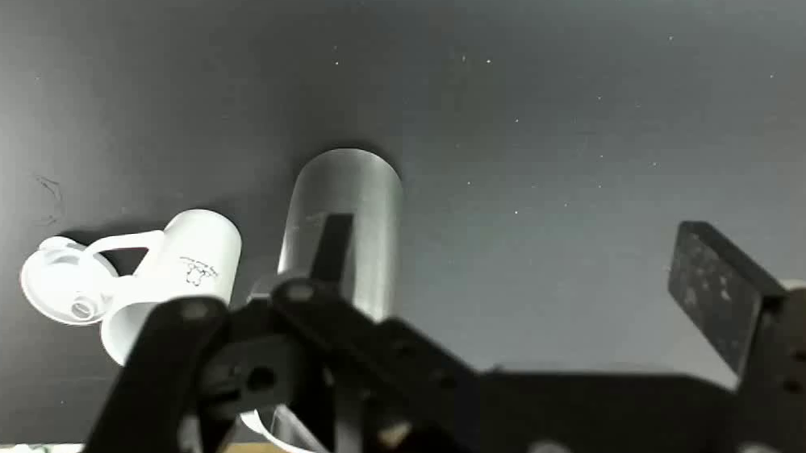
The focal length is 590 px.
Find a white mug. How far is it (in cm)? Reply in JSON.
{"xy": [189, 263], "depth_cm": 46.5}
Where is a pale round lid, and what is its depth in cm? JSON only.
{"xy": [67, 282], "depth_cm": 55.8}
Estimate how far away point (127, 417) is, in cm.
8.3
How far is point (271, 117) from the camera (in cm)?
49.3
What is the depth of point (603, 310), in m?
0.621
